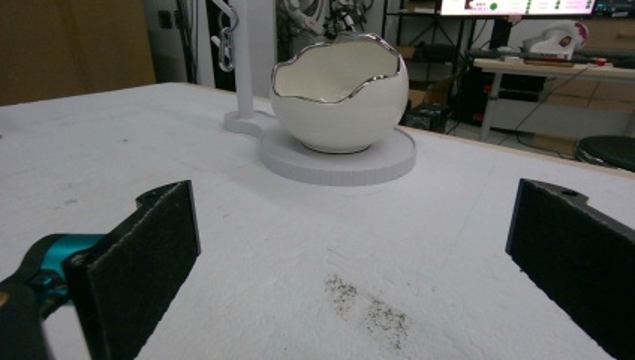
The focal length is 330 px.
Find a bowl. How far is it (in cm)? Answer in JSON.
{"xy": [355, 60], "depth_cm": 34.2}
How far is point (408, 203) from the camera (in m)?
0.26
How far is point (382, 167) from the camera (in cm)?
29.0
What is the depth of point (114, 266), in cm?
6.0
